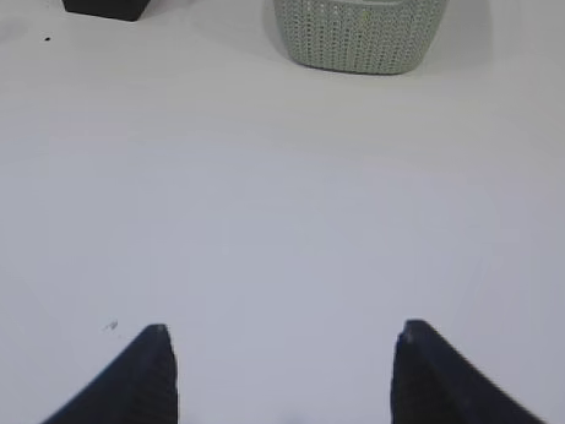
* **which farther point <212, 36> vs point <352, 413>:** point <212, 36>
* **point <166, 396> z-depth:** 10.7 cm
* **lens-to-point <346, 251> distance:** 40.5 cm
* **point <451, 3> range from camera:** 59.7 cm
